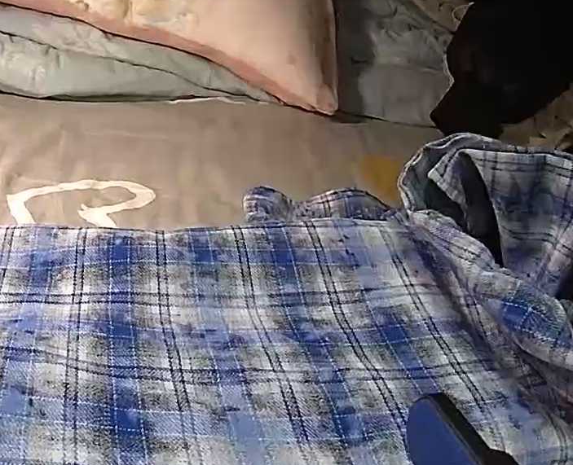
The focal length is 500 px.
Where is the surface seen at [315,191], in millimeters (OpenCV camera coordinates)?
(28, -38, 471)

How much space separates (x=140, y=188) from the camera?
428 millimetres

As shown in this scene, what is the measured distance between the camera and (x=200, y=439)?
6.84 inches

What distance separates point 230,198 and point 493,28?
51.3 cm

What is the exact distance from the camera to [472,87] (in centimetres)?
66.7

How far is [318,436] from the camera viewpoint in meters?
0.188

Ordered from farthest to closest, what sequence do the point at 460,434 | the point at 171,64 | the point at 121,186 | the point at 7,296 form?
the point at 171,64 > the point at 121,186 > the point at 7,296 > the point at 460,434

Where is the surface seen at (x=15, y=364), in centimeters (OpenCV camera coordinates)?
(-10.9, 5.4, 17.7)

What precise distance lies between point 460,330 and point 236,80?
508 mm

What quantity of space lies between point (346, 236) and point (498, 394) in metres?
0.129

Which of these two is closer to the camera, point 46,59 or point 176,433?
point 176,433

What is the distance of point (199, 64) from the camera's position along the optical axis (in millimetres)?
648

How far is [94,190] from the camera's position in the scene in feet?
1.342

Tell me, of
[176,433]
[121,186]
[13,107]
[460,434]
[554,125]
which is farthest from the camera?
[554,125]

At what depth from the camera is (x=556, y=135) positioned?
0.744 m

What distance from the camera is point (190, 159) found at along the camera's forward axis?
0.495m

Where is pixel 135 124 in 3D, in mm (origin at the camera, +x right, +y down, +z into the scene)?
(-173, -129, 557)

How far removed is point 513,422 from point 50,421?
197 millimetres

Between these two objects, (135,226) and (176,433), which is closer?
(176,433)

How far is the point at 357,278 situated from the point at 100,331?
13.9 cm

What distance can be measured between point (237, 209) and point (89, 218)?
0.403 ft

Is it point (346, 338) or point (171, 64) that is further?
point (171, 64)

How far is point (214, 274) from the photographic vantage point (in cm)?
26.2
